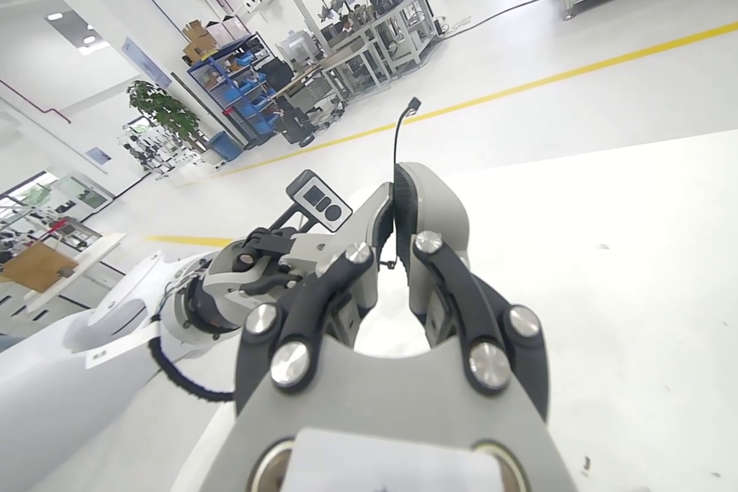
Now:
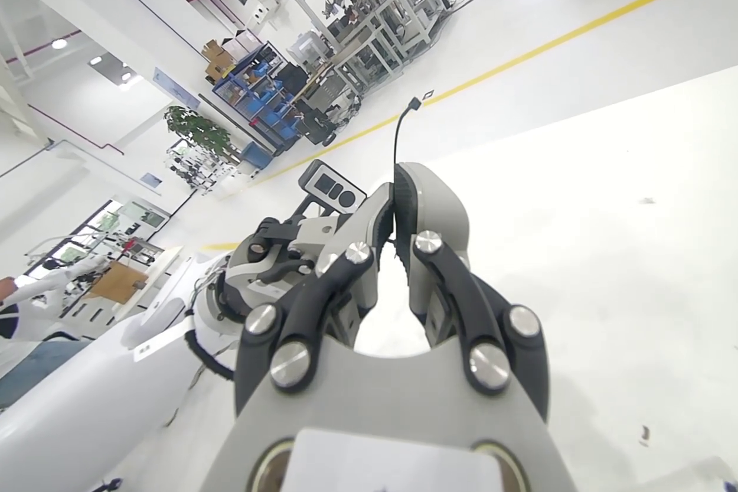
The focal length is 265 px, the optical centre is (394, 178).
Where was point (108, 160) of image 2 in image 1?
[49, 126]
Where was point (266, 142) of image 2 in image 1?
[238, 134]
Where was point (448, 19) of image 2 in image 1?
[439, 45]
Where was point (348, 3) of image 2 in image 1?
[345, 12]
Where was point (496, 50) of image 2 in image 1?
[480, 81]
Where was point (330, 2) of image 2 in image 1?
[327, 6]
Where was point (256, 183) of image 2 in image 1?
[220, 175]
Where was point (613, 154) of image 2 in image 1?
[577, 201]
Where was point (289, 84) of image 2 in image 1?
[272, 78]
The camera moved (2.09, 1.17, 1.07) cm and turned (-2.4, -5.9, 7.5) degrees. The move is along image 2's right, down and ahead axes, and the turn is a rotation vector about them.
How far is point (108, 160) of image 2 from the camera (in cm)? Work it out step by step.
Match in image 1: (49, 126)
Lens distortion: small
Without the rotation = (49, 126) rotated by (2.4, 5.9, -7.5) degrees = (109, 160)
Shift in x = 109 - 108 = 1 px, too small to triangulate
Depth by eye ≈ 545.9 cm
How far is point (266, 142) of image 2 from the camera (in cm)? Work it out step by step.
Match in image 1: (238, 134)
Lens distortion: small
Without the rotation = (238, 134) rotated by (2.4, 5.9, -7.5) degrees = (267, 143)
Shift in x = 267 - 266 = 1 px, too small to triangulate
Depth by eye ≈ 526.3 cm
